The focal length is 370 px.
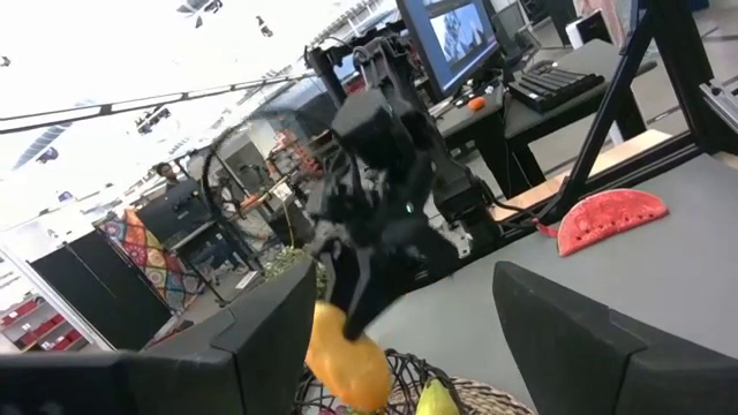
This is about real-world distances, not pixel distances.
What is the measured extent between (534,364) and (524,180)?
1042 mm

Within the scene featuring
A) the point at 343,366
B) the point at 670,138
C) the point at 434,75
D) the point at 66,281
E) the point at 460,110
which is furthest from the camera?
the point at 66,281

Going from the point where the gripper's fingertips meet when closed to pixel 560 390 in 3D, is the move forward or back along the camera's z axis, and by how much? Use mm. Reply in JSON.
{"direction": "back", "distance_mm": 34}

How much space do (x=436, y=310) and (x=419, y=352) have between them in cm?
8.4

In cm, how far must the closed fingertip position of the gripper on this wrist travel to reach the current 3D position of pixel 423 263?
19.5

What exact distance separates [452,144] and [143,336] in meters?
4.038

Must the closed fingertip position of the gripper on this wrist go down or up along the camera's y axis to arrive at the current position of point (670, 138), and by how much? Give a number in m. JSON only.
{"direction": "up", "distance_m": 0.137}

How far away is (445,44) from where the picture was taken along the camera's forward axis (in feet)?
3.169

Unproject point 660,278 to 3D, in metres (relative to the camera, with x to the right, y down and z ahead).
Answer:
(0.323, 0.076, 0.415)

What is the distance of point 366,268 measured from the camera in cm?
32.7

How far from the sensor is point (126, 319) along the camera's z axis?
3726 millimetres

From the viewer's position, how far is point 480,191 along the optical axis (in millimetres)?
619

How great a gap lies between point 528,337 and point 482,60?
1.254 meters

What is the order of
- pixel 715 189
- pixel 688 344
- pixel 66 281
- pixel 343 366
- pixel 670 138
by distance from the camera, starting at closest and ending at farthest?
pixel 688 344 < pixel 343 366 < pixel 715 189 < pixel 670 138 < pixel 66 281

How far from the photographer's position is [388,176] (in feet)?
1.211

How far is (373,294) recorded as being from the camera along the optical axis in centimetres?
32.2

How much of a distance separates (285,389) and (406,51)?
58.1 centimetres

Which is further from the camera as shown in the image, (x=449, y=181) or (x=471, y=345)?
(x=449, y=181)

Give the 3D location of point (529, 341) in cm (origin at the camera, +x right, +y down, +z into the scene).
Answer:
(3.7, 3.0, 8.6)

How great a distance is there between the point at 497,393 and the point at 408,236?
0.787 ft

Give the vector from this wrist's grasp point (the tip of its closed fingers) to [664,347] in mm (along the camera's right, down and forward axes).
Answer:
(37, 3, -50)

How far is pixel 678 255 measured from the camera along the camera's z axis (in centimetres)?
42.6

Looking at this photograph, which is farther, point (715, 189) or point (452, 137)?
point (452, 137)

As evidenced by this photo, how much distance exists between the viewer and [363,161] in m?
0.362

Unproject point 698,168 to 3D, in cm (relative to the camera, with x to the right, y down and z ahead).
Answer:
(46.5, -6.0, 52.7)

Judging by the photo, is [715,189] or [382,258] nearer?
[382,258]

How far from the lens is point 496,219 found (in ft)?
2.278
